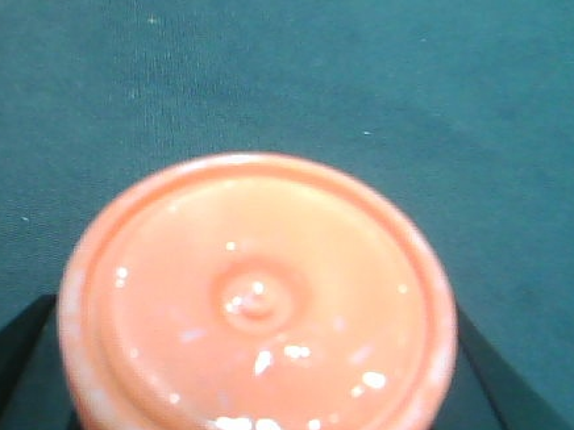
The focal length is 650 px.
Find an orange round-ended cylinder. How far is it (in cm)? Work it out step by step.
Pixel: (258, 317)
Edge pixels: (59, 323), (454, 323)
Size in the image = 454 − 59 = 395 px
Actual size ≈ 4.8 cm
Depth = focal length × actual size / size in the image = 650 × 4.8 / 395 = 7.9 cm
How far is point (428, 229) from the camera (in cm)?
37.9
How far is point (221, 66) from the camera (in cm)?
46.0
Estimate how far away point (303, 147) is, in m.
0.41
